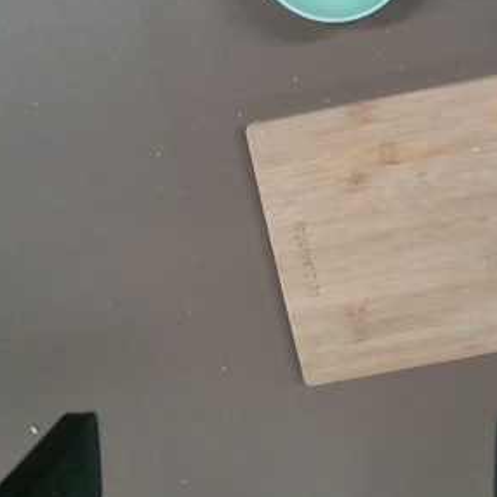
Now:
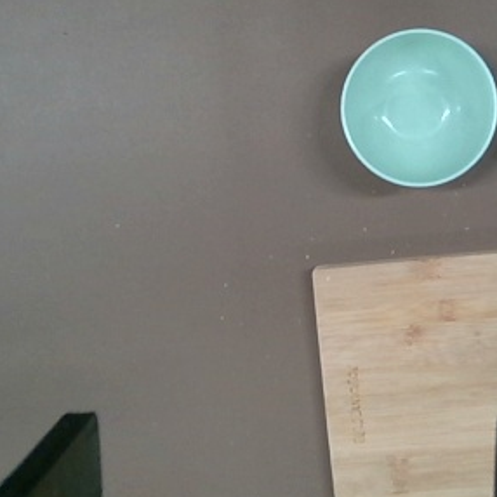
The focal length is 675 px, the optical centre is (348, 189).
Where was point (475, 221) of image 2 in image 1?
[409, 58]
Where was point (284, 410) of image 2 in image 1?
[236, 274]
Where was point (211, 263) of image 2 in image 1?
[139, 132]
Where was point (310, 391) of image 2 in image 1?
[260, 252]
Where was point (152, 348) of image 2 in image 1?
[92, 227]
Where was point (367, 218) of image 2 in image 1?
[296, 66]
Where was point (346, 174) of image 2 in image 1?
[269, 22]
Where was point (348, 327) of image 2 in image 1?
[289, 182]
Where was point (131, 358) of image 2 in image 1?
[73, 240]
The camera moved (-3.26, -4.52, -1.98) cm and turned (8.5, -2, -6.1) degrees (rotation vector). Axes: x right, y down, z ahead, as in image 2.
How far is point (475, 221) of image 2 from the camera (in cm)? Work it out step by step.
Match in image 1: (409, 58)
Lens distortion: small
Without the rotation = (409, 58) rotated by (-8.5, 2, 6.1) degrees = (440, 168)
Parallax in y = 168 − 221 = -53 px
Pixels from centre = 168 − 189 = -21 px
Depth = (focal length × move down − pixels from centre × move ahead) / parallax = (675 × (-4.52) − (-21) × (-1.98)) / (-53) = (-3051 − 41.58) / (-53) = -3092.58 / (-53) = 58.4 cm
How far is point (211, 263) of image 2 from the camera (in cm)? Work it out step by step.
Match in image 1: (139, 132)
Lens distortion: small
Without the rotation = (139, 132) rotated by (-8.5, 2, 6.1) degrees = (167, 212)
Parallax in y = 212 − 263 = -51 px
Pixels from centre = 212 − 189 = 23 px
Depth = (focal length × move down − pixels from centre × move ahead) / parallax = (675 × (-4.52) − 23 × (-1.98)) / (-51) = (-3051 − (-45.54)) / (-51) = -3005.46 / (-51) = 58.9 cm
